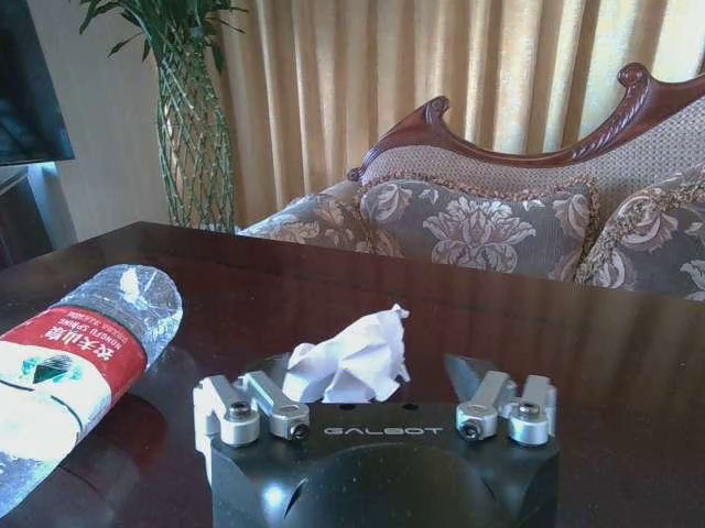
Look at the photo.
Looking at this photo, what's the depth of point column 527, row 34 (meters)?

Around 1.720 meters

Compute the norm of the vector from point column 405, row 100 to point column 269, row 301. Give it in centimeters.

Around 191.1 centimeters

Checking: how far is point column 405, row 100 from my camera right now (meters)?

Around 2.047 meters

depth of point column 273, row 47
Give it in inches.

Around 86.8 inches

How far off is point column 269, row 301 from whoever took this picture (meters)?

Around 0.354 meters

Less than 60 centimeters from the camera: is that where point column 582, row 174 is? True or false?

False

